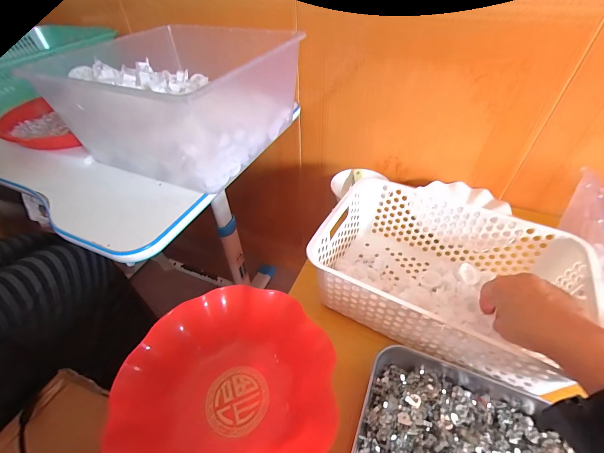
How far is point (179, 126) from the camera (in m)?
0.395
